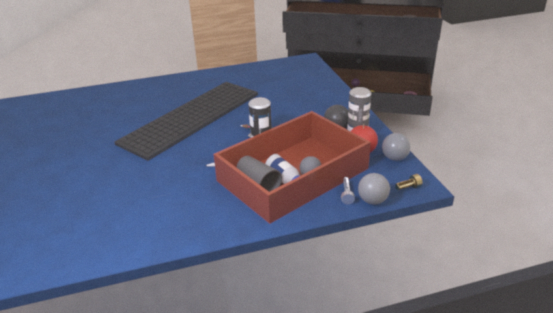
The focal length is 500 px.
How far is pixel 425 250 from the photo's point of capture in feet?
6.052

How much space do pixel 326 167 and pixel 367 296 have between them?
75.4 centimetres

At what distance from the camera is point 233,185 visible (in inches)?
44.06

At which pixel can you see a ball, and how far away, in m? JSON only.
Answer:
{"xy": [338, 115], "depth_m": 1.300}

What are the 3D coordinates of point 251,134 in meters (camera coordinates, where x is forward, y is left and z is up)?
(1.252, 0.062, 0.056)

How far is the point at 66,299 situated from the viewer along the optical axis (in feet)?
5.580

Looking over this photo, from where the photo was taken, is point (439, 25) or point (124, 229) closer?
point (124, 229)

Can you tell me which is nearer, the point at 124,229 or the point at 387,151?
the point at 124,229

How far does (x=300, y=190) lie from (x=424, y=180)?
30.0cm

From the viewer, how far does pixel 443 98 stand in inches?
111.11

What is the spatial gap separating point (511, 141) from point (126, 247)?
203.5cm

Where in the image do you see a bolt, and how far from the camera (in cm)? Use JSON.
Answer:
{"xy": [411, 182], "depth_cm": 112.0}

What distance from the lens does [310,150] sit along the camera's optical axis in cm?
126.9

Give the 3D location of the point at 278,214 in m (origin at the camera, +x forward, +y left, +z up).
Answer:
(1.056, -0.005, -0.122)

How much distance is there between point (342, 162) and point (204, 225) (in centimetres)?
33.2

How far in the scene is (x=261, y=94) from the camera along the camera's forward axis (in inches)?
60.66

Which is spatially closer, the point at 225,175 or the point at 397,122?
the point at 225,175

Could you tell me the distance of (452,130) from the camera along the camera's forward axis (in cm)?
253.0

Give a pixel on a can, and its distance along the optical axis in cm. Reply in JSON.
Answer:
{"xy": [259, 115], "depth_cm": 120.6}

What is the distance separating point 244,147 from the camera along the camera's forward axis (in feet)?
3.879
